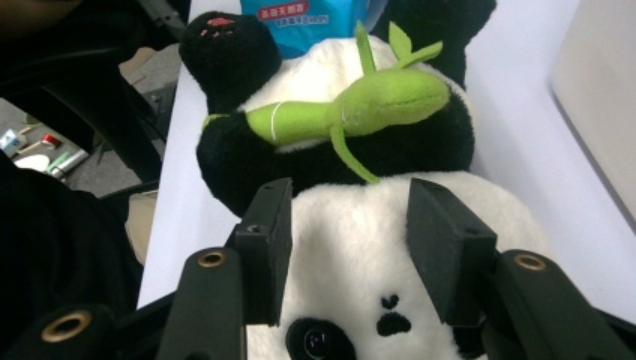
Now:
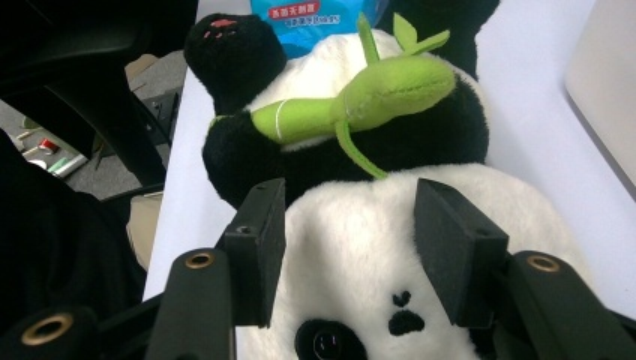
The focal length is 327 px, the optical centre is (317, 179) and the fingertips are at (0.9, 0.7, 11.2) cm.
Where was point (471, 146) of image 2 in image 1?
[459, 154]
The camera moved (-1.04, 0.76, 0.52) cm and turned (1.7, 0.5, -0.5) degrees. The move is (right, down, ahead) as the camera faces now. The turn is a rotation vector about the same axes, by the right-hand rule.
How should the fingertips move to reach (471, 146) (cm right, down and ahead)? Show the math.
In image 1: (459, 154)
Lens distortion: small
With the camera's turn undone = (459, 154) rotated by (-1.7, -0.5, 0.5) degrees = (456, 165)
Shift in y = 165 - 146 = 19 px
Pixels from centre = 165 - 179 = -14 px
Depth = (focal length × move down - pixels from centre × move ahead) / shift = (327 × 0.76 - (-14) × 0.52) / 19 = (248.52 - (-7.28)) / 19 = 255.8 / 19 = 13.5 cm
Right of the camera = (x - centre x) × depth / focal length = (471 - 317) × 13.5 / 327 = 6.4 cm
Down from the camera = (y - centre y) × depth / focal length = (146 - 179) × 13.5 / 327 = -1.4 cm
Offset = (right, down, depth) - fingertips = (6.4, -1.4, 13.5) - (0.9, 0.7, 11.2) = (5.5, -2.1, 2.3) cm
Would closing now pinch that exact spot? no
